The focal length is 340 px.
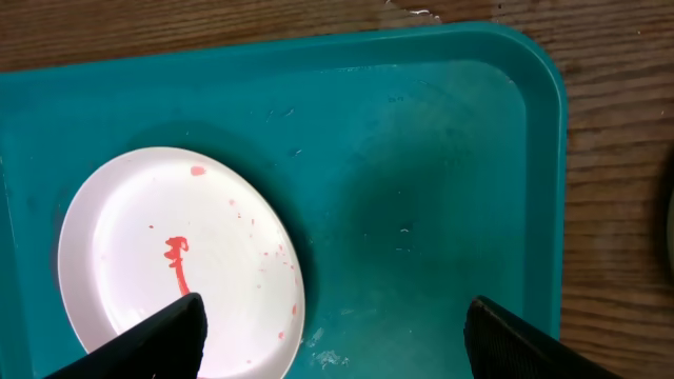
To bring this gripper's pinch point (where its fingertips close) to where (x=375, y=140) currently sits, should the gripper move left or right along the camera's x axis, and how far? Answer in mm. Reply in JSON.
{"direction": "right", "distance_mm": 25}

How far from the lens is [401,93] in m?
0.197

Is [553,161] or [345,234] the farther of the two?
[345,234]

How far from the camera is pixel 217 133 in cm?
22.6

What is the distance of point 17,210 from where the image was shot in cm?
27.4

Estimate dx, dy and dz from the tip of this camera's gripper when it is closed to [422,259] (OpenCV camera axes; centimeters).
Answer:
(5.4, 0.8, 11.2)

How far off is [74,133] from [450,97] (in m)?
0.266

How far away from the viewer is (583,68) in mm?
179

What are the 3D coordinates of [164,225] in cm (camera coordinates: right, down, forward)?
(-11.9, 2.7, 24.0)

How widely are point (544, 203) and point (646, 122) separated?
66 mm

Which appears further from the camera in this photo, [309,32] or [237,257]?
[237,257]

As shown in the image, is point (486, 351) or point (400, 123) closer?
point (486, 351)

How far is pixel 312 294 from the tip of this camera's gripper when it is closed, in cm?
13.6

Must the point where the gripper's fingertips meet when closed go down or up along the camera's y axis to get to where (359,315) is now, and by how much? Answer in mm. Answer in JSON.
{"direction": "down", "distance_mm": 47}

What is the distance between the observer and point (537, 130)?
0.593ft

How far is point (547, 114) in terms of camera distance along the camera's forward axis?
0.574 ft

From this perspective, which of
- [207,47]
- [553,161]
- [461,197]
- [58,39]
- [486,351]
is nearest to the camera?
[486,351]

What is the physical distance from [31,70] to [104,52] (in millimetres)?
69

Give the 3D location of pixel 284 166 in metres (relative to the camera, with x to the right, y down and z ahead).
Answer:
(-0.031, -0.013, 0.218)

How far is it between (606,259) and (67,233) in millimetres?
348

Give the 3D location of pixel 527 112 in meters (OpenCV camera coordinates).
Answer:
(0.104, -0.041, 0.183)

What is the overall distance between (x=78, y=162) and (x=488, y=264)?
294 millimetres

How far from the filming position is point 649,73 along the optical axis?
0.173m

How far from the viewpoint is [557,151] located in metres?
0.171

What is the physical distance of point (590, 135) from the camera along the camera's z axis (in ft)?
0.596

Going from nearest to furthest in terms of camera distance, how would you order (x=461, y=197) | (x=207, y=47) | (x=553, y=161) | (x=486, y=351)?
(x=486, y=351) → (x=553, y=161) → (x=461, y=197) → (x=207, y=47)

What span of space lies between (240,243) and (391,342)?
0.384 ft
